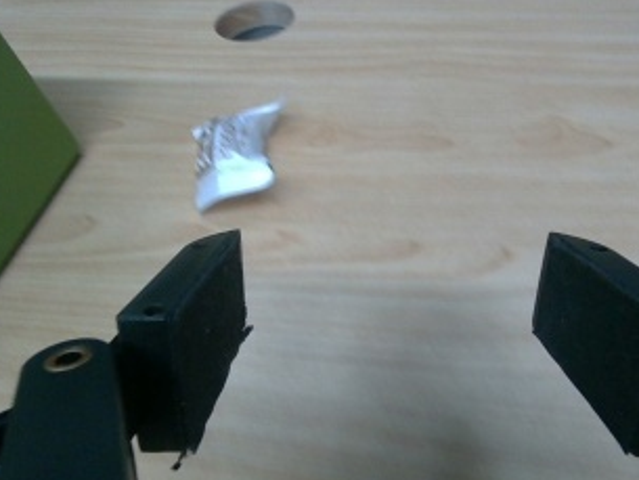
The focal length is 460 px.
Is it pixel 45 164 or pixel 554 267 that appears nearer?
pixel 554 267

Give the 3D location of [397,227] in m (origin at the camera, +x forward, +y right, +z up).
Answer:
(0.176, 0.030, 0.005)

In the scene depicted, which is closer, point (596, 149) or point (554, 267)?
point (554, 267)

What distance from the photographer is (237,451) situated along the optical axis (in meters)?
0.13

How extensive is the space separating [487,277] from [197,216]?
0.12m

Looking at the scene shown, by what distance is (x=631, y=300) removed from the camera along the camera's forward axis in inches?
2.69

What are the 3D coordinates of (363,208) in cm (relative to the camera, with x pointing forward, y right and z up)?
(18.4, 1.8, 1.3)

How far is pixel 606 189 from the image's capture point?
0.17 m

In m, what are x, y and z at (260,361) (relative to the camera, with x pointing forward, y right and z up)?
(0.150, -0.019, -0.040)

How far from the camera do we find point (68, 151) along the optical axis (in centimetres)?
21.5

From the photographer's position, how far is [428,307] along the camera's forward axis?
15.4 centimetres

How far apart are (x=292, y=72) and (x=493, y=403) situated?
195mm

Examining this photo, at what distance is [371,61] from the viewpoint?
247 millimetres

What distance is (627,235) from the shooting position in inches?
6.34

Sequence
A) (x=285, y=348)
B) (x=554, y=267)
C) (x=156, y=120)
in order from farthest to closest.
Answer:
(x=156, y=120) → (x=285, y=348) → (x=554, y=267)

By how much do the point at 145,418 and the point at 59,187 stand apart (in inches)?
6.90

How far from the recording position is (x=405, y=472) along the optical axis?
0.12 metres

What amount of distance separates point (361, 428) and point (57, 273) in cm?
13.2

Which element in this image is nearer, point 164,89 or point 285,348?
point 285,348

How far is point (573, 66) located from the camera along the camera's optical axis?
0.23 meters

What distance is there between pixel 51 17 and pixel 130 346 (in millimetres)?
342

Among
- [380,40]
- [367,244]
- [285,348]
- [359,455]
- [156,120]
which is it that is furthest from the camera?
[380,40]

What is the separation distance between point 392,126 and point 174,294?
0.16 meters
